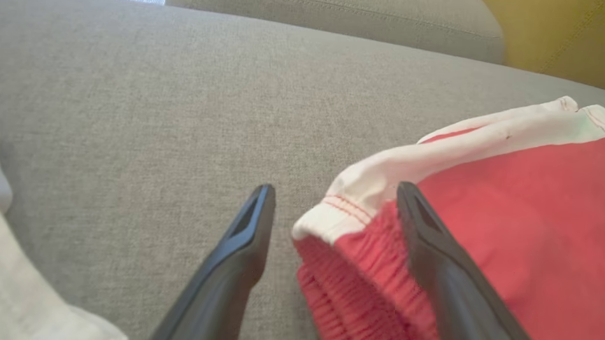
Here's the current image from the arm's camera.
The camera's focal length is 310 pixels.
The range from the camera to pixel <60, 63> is 19cm.
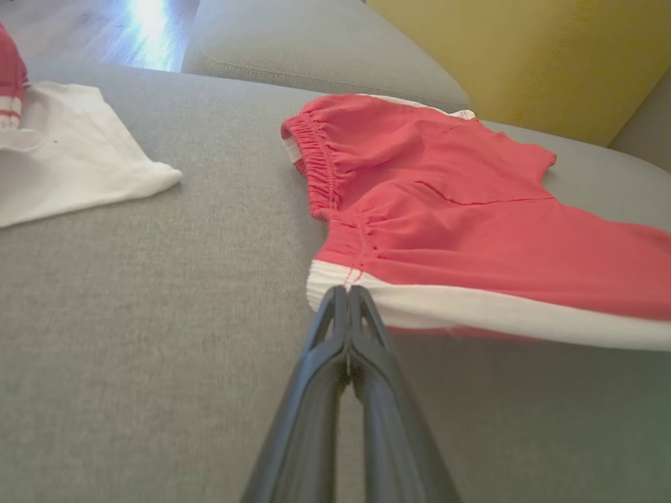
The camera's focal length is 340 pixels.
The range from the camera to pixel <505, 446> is 16cm.
